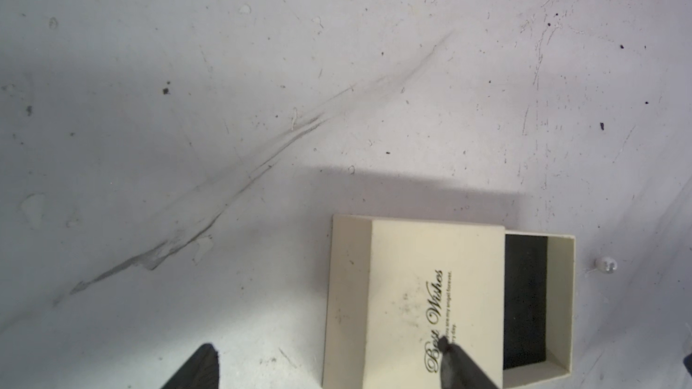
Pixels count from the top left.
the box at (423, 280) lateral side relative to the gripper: right
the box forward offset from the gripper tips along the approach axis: 4.1 centimeters
